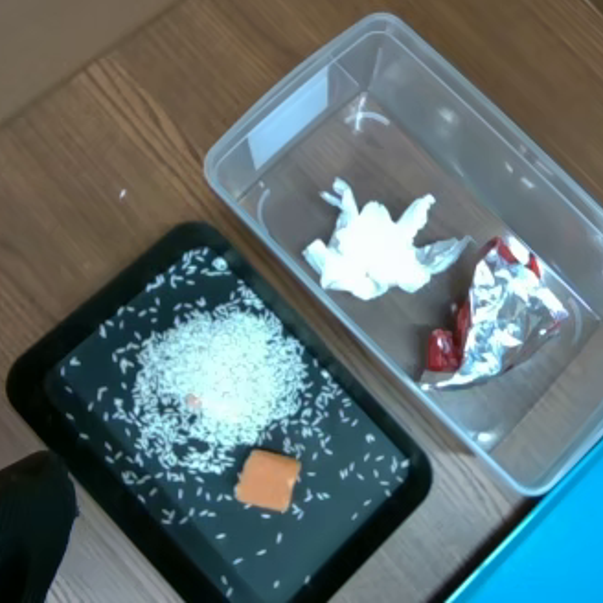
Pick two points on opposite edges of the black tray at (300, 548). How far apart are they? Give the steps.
Physical size: about 19.7 cm
Edge pixels: (120, 526), (320, 344)
Size in pixels = sqrt((320 - 120)^2 + (526 - 344)^2) = 270 px
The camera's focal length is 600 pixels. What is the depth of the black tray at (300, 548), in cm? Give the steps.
Distance = focal length * physical size / size in pixels = 600 * 19.7 / 270 = 43.8 cm
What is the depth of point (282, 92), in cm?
41.0
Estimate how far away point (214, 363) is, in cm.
46.5
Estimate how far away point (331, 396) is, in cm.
47.0
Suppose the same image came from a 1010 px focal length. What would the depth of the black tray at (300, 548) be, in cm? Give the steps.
Distance = focal length * physical size / size in pixels = 1010 * 19.7 / 270 = 73.7 cm
